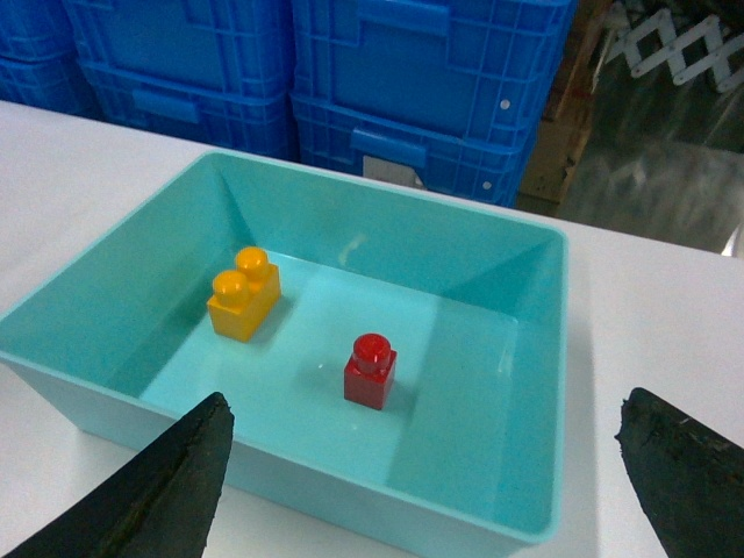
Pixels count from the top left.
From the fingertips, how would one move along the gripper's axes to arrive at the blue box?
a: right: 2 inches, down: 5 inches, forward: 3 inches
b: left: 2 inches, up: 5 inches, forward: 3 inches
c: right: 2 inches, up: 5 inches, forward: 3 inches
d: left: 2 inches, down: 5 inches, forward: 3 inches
d

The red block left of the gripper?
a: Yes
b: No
a

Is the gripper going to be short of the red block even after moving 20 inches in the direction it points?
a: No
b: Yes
a

